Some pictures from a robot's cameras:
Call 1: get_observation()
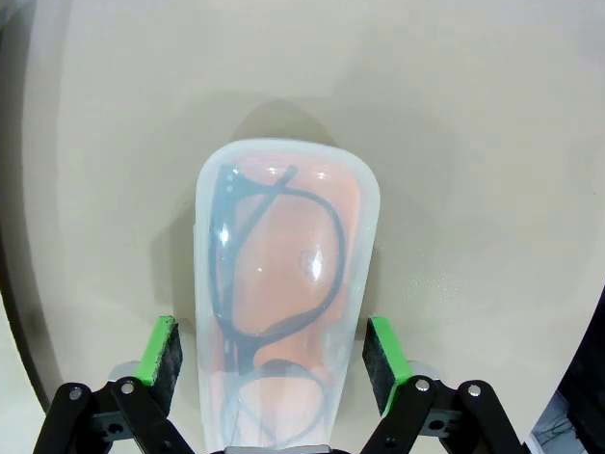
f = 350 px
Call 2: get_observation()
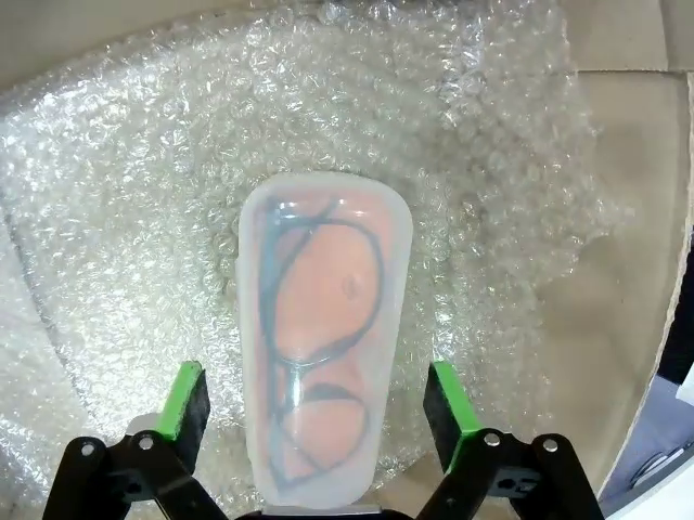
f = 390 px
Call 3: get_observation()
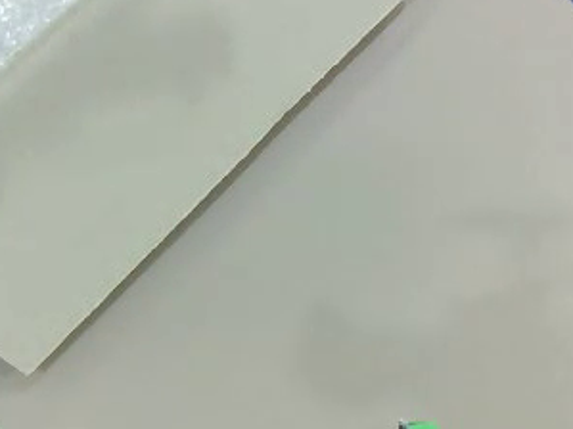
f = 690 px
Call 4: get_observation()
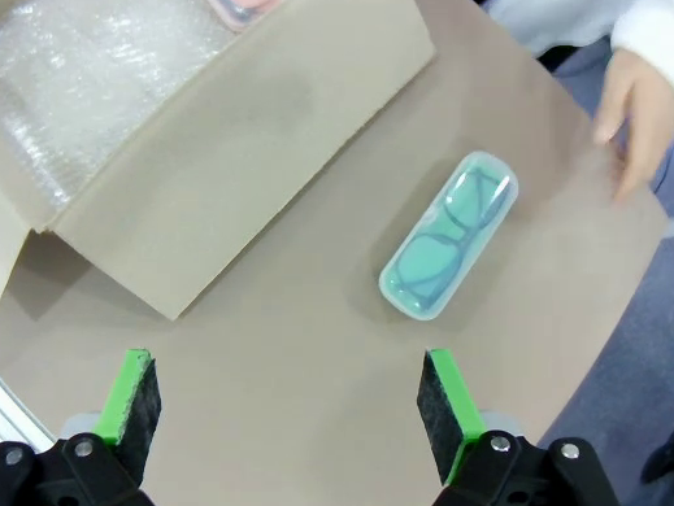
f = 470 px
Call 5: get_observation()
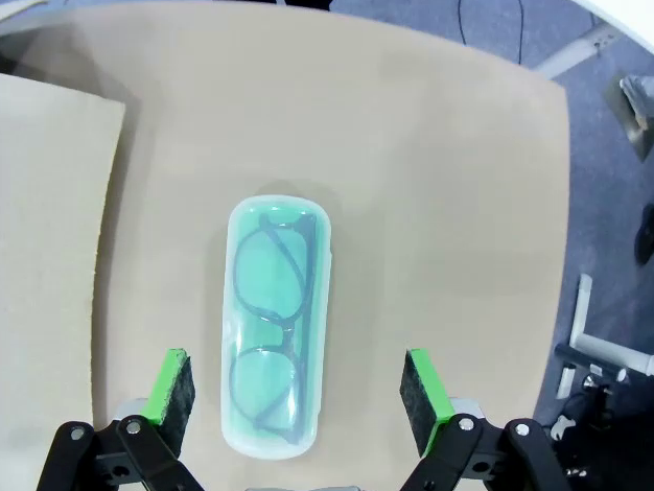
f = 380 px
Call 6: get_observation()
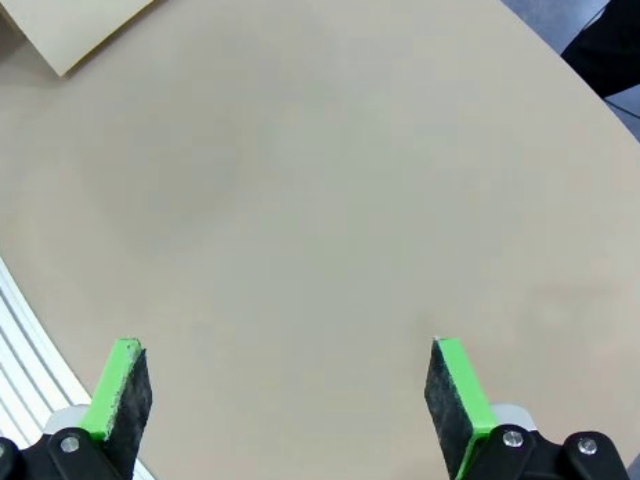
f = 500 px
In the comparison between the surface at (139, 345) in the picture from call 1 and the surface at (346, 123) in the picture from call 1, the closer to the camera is the surface at (346, 123) in the picture from call 1.
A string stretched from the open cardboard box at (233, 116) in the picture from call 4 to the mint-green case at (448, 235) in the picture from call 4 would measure 20.3 centimeters.
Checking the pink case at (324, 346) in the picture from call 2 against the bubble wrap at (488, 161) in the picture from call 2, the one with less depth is the bubble wrap.
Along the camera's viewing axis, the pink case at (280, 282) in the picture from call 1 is 12.5 centimeters out.
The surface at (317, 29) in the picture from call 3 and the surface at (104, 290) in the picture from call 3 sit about 18.7 centimeters from each other.
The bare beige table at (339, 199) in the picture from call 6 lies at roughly 44.6 centimeters from the camera.
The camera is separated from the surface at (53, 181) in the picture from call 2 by 12.7 centimeters.
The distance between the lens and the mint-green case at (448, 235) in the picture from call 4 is 39.1 centimeters.
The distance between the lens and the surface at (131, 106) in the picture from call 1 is 12.0 centimeters.
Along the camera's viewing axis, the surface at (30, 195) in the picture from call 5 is 17.0 centimeters out.
